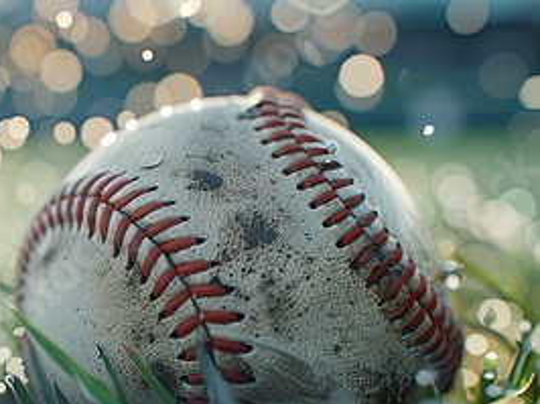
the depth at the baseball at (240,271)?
About 29.9 centimetres

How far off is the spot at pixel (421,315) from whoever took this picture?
About 30.5 centimetres

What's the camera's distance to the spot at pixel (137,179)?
About 31.4 centimetres

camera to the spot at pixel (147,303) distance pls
About 30.2 centimetres

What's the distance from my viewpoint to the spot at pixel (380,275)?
About 30.1 centimetres

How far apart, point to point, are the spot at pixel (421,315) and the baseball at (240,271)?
About 3.3 centimetres

